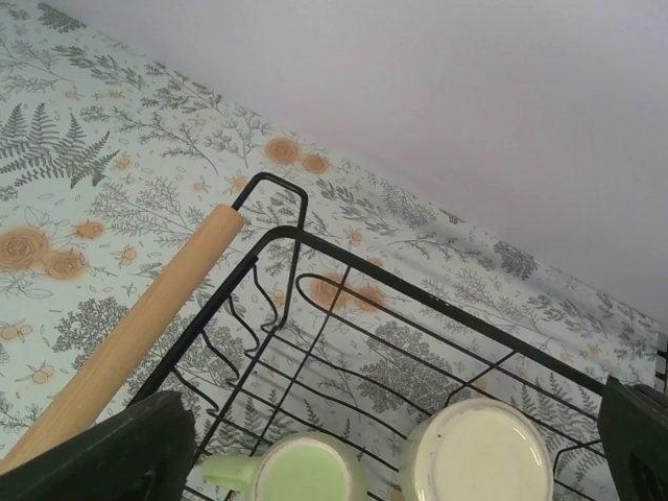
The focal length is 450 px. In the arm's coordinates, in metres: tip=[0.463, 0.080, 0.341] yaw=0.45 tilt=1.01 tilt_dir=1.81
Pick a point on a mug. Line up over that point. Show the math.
Mug: pixel (307, 470)
Spot straight below the gripper: (303, 478)
Gap right in the image ≈ 0.002 m
Gap up in the image ≈ 0.005 m
Image right, in the arm's axes = (cos(yaw), sin(yaw)) = (cos(0.45), sin(0.45)) = (0.900, 0.435)
Image up, in the arm's axes = (-sin(yaw), cos(yaw)) = (-0.435, 0.900)
Move = gap right × image right + gap up × image up = 0.002 × (0.900, 0.435) + 0.005 × (-0.435, 0.900) = (0.000, 0.005) m
Target = tip + move = (0.463, 0.080) + (0.000, 0.005) = (0.463, 0.085) m
Distance to move = √(0.000² + 0.005²) = 0.005 m
Lined up to begin with (within 0.02 m)? 0.005 < 0.02, so yes
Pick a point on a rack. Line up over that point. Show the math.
Rack: pixel (460, 364)
Spot straight below the gripper: (303, 478)
Gap right in the image ≈ 0.159 m
Gap up in the image ≈ 0.116 m
Image right, in the arm's axes = (cos(yaw), sin(yaw)) = (cos(0.45), sin(0.45)) = (0.900, 0.435)
Image up, in the arm's axes = (-sin(yaw), cos(yaw)) = (-0.435, 0.900)
Move = gap right × image right + gap up × image up = 0.159 × (0.900, 0.435) + 0.116 × (-0.435, 0.900) = (0.093, 0.174) m
Target = tip + move = (0.463, 0.080) + (0.093, 0.174) = (0.556, 0.254) m
Distance to move = √(0.093² + 0.174²) = 0.197 m
Lined up to begin with (within 0.02 m)? 0.197 ≥ 0.02, so no
